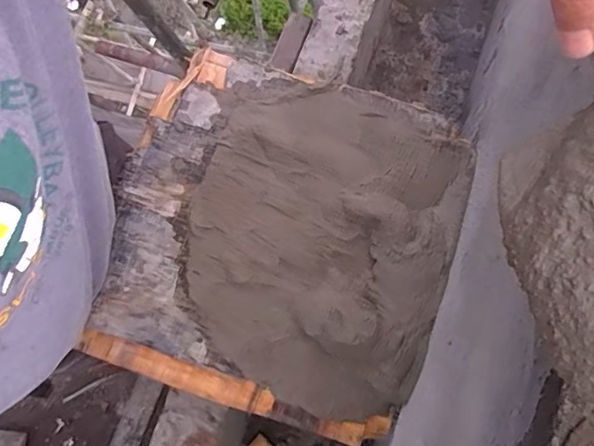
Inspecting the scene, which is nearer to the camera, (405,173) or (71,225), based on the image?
(71,225)

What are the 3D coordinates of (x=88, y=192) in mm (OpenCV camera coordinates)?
(-215, -32, 521)

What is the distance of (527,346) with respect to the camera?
36.7 centimetres

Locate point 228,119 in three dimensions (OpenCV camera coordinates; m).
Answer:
(-0.104, -0.158, 0.748)

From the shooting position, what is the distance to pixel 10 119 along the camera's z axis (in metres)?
0.284

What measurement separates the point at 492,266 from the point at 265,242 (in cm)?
33.4

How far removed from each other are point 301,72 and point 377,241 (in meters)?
0.297

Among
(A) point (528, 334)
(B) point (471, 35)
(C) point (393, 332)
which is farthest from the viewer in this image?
(B) point (471, 35)

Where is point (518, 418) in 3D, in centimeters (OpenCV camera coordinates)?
(16.1, 14.1, 35.5)

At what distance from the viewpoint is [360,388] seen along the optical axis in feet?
2.296

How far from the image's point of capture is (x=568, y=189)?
0.866ft

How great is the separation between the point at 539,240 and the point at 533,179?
1.71 inches

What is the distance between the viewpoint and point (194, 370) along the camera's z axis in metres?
0.696

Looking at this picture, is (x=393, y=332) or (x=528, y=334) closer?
(x=528, y=334)

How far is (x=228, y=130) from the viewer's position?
74.3 cm

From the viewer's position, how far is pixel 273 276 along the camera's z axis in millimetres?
712

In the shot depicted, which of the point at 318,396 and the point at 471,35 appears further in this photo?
the point at 471,35

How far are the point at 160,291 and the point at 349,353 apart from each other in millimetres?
282

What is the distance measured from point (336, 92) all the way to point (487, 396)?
49.7 centimetres

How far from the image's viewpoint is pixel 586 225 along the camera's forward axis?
251 mm

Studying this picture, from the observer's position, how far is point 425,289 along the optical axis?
2.218ft

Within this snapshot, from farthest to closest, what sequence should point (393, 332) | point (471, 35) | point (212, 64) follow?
point (471, 35), point (212, 64), point (393, 332)

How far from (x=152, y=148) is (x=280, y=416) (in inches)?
16.87
